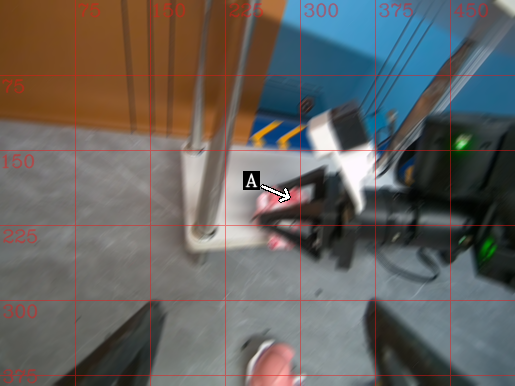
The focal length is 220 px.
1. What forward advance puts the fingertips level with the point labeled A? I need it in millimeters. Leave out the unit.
169
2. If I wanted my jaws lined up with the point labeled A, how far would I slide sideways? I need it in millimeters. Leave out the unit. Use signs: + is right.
33
